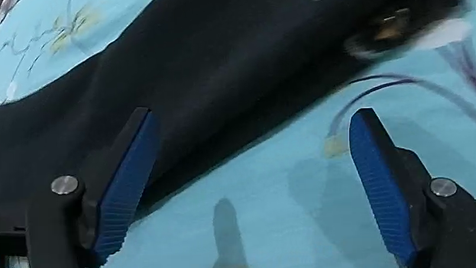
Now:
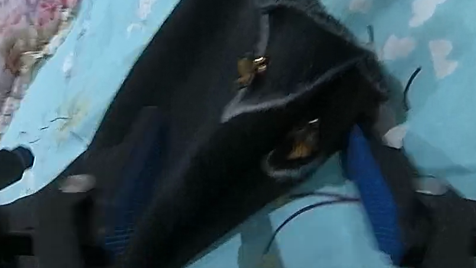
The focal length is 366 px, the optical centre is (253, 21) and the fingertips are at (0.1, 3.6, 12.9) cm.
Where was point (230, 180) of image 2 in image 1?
[313, 54]
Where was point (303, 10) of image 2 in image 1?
out of view
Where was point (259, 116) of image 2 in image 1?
out of view
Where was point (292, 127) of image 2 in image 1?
[378, 15]
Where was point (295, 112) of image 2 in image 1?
out of view
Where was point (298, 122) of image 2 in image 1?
[385, 9]
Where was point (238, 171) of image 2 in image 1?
[323, 50]
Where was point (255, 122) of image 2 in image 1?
out of view
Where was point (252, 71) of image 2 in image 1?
out of view
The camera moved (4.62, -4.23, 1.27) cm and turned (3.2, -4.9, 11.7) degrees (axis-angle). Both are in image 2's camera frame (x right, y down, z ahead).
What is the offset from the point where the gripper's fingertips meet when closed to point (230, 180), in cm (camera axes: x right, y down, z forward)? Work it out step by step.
In image 1: (313, 54)
Lens distortion: large, but it has little effect on this depth
With the camera's turn undone = (313, 54) rotated by (-3.2, 4.9, -11.7) degrees = (354, 59)
Shift in x = 354 - 230 = 124 px
Pixels from centre = 354 - 253 = 101 px
Depth = (focal length · move right - pixels from centre · move ahead) / shift = (366 · 4.62 - 101 · 1.27) / 124 = (1690.92 - 128.27) / 124 = 1562.65 / 124 = 12.6 cm
Right of the camera ≈ -0.8 cm
Down from the camera ≈ 5.9 cm
Offset = (right, down, depth) - fingertips = (-0.8, 5.9, 12.6) - (0.1, 3.6, 12.9) = (-0.9, 2.3, -0.3) cm
Between the fingers? no
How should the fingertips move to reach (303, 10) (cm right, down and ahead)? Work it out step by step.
In image 1: out of view, so can't triangulate
Depth by eye ≈ 10.9 cm
Right of the camera = (x - centre x) · depth / focal length = (303 - 253) · 10.9 / 366 = 1.5 cm
Down from the camera = (y - centre y) · depth / focal length = (10 - 21) · 10.9 / 366 = -0.3 cm
Offset = (right, down, depth) - fingertips = (1.5, -0.3, 10.9) - (0.1, 3.6, 12.9) = (1.4, -3.9, -2.0) cm
Between the fingers? no
